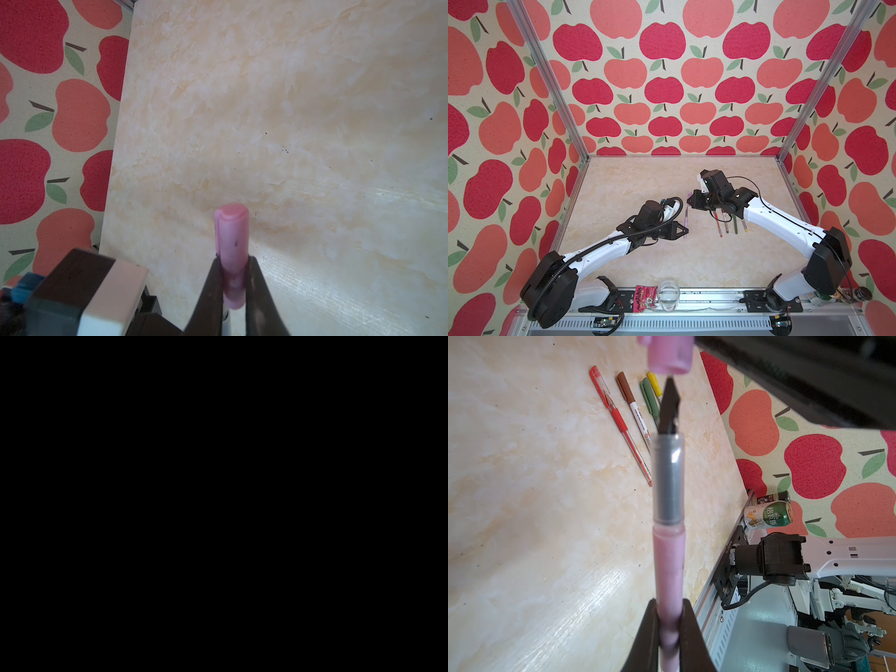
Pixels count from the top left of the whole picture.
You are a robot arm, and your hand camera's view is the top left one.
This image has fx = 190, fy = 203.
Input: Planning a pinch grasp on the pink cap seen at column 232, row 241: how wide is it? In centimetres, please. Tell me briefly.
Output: I'd estimate 1.3 cm.
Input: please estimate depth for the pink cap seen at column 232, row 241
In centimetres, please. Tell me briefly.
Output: It's roughly 7.8 cm from the lens.
